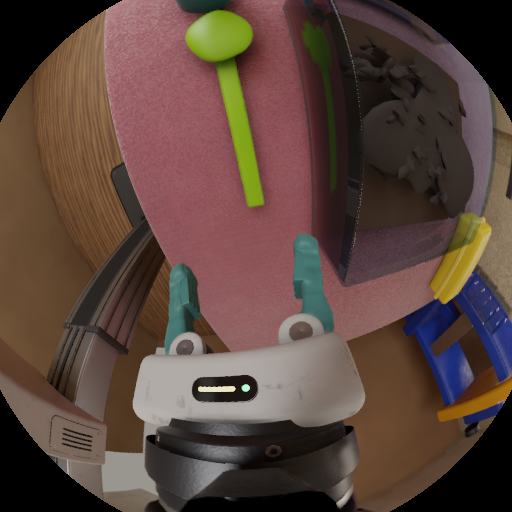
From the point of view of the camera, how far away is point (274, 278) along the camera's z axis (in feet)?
1.19

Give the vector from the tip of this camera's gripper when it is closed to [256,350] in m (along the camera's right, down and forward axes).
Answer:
(0.010, 0.024, -0.077)

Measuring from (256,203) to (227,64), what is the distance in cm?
21.5

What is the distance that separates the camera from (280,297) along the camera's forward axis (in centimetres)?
40.4

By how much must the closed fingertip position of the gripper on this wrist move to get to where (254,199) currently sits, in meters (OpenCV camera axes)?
(0.008, -0.087, 0.125)

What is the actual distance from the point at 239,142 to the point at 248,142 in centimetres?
1.2

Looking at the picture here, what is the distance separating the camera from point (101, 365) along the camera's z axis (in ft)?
0.69

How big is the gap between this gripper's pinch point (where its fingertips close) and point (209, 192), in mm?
169

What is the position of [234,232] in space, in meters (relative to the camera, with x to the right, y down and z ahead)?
(-0.036, -0.040, 0.291)

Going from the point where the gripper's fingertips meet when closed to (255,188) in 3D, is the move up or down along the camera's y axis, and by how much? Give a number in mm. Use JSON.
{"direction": "up", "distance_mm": 100}

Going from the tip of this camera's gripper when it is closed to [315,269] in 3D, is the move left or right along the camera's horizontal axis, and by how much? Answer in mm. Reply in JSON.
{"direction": "right", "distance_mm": 42}

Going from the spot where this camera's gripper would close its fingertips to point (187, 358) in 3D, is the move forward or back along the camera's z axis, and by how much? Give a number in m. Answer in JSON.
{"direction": "back", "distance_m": 0.076}

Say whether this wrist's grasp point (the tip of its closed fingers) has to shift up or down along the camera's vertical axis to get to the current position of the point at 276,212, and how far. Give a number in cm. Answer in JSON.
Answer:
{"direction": "up", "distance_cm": 7.4}

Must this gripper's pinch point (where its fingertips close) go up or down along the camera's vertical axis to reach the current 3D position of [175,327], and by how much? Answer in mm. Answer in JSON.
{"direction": "down", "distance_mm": 33}

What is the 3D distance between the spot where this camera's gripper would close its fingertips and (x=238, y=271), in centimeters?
22.4

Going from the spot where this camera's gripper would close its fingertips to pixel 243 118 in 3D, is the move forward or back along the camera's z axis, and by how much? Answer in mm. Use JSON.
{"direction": "forward", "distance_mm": 53}

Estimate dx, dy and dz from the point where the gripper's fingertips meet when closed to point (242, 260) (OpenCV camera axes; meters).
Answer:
(-0.015, 0.005, 0.205)

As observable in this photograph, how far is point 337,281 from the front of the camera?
1.283 ft

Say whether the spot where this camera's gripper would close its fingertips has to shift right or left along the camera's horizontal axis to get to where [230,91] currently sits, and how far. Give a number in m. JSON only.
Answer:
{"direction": "left", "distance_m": 0.022}
